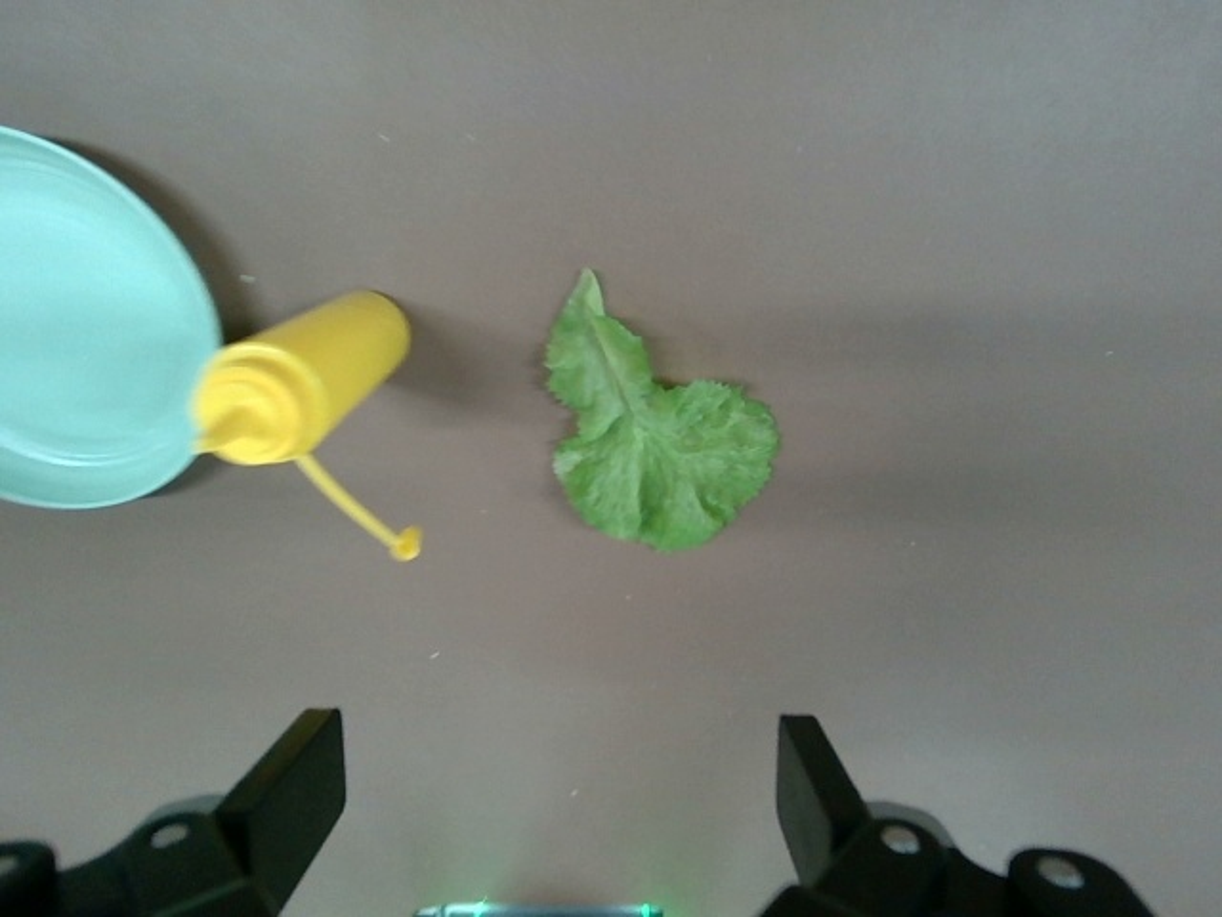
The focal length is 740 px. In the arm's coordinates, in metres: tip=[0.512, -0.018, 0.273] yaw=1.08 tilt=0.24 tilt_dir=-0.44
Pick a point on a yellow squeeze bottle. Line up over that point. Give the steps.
Yellow squeeze bottle: pixel (277, 390)
Where the gripper would land: (583, 402)
Offset right in the image: about -0.106 m
Offset up in the image: about 0.047 m
Image right, in the arm's axes = (cos(yaw), sin(yaw)) = (cos(1.08), sin(1.08)) = (0.471, 0.882)
Image up, in the arm's axes = (-sin(yaw), cos(yaw)) = (-0.882, 0.471)
Move = offset right * image right + offset up * image up = -0.106 * (0.471, 0.882) + 0.047 * (-0.882, 0.471) = (-0.091, -0.071) m
Goal = tip + move = (0.512, -0.018) + (-0.091, -0.071) = (0.421, -0.089) m
Length of the move = sqrt((-0.091)^2 + (-0.071)^2) = 0.115 m
Lined up already (within 0.02 m)? 0.115 >= 0.02, so no
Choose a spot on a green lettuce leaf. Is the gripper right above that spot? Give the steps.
Green lettuce leaf: pixel (663, 463)
Where the gripper would land: (583, 402)
Offset right in the image: about 0.044 m
Offset up in the image: about -0.036 m
Image right, in the arm's axes = (cos(yaw), sin(yaw)) = (cos(1.08), sin(1.08)) = (0.471, 0.882)
Image up, in the arm's axes = (-sin(yaw), cos(yaw)) = (-0.882, 0.471)
Move = offset right * image right + offset up * image up = 0.044 * (0.471, 0.882) + (-0.036) * (-0.882, 0.471) = (0.052, 0.022) m
Goal = tip + move = (0.512, -0.018) + (0.052, 0.022) = (0.564, 0.004) m
Length of the move = sqrt(0.052^2 + 0.022^2) = 0.056 m
Lined up (within 0.02 m)? 0.056 >= 0.02, so no
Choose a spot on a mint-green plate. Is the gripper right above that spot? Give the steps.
Mint-green plate: pixel (107, 316)
Where the gripper would land: (583, 402)
Offset right in the image: about -0.255 m
Offset up in the image: about 0.052 m
Image right, in the arm's axes = (cos(yaw), sin(yaw)) = (cos(1.08), sin(1.08)) = (0.471, 0.882)
Image up, in the arm's axes = (-sin(yaw), cos(yaw)) = (-0.882, 0.471)
Move = offset right * image right + offset up * image up = -0.255 * (0.471, 0.882) + 0.052 * (-0.882, 0.471) = (-0.166, -0.200) m
Goal = tip + move = (0.512, -0.018) + (-0.166, -0.200) = (0.346, -0.218) m
Length of the move = sqrt((-0.166)^2 + (-0.200)^2) = 0.260 m
Lined up (within 0.02 m)? 0.260 >= 0.02, so no
